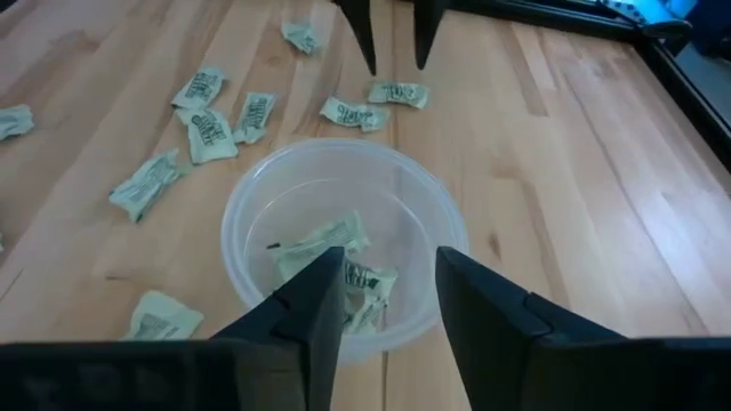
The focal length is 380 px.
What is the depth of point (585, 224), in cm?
30.1
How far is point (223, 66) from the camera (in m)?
0.347
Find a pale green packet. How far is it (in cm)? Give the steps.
Position in the image: (209, 130)
Endpoints: (189, 139), (229, 126)
Span in pixels = sqrt((229 - 189)^2 + (139 - 126)^2) = 42 px
Actual span ≈ 3.1 cm
Depth = focal length * actual span / span in pixels = 380 * 3.1 / 42 = 28.0 cm
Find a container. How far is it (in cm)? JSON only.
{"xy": [326, 177], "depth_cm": 19.7}
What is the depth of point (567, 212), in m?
0.306
